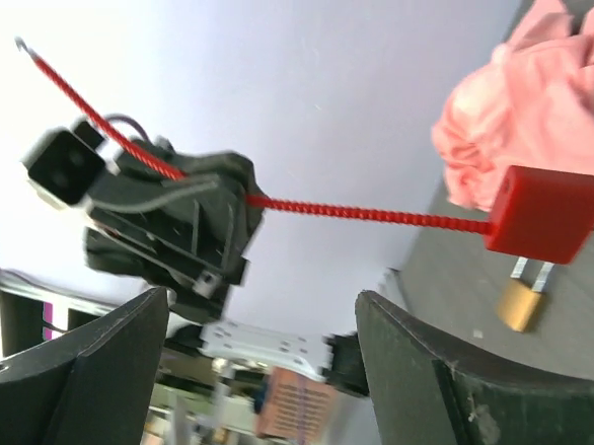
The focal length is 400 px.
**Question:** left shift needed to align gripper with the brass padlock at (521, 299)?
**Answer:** No

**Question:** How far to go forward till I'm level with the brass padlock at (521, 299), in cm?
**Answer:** 14.0 centimetres

